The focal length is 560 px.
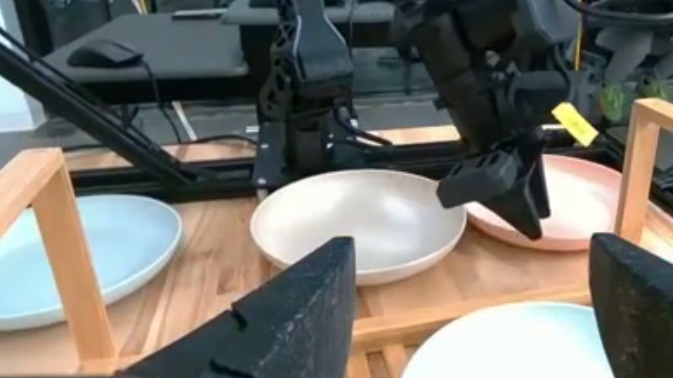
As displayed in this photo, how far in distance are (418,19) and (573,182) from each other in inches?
12.61

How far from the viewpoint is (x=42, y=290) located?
495 millimetres

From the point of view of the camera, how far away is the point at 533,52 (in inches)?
14.45

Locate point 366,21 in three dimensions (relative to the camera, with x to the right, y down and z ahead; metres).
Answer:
(0.053, -0.279, 0.936)

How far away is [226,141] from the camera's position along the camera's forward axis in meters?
0.780

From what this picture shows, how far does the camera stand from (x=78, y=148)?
0.771 m

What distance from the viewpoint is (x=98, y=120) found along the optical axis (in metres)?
0.603

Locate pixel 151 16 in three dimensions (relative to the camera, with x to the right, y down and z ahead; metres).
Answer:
(-0.409, -0.391, 1.332)

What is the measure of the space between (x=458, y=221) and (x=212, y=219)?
252 mm

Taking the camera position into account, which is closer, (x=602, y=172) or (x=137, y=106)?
(x=602, y=172)

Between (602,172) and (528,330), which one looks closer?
(528,330)

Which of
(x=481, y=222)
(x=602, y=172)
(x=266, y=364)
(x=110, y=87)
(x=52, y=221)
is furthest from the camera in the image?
(x=110, y=87)

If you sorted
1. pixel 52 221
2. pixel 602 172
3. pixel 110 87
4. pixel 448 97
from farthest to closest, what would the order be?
pixel 110 87, pixel 602 172, pixel 448 97, pixel 52 221

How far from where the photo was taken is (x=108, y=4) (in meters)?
3.016

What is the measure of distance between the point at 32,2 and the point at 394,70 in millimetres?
1956

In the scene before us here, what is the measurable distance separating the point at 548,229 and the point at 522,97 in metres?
0.187

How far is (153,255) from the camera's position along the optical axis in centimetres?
52.7

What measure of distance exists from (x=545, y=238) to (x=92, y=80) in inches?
27.66

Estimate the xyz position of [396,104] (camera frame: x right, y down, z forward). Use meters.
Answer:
(0.373, -0.513, 3.420)

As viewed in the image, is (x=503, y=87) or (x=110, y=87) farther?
(x=110, y=87)

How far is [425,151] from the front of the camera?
70.0cm

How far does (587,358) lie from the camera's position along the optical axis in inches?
14.17

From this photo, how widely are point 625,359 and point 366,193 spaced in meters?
0.515
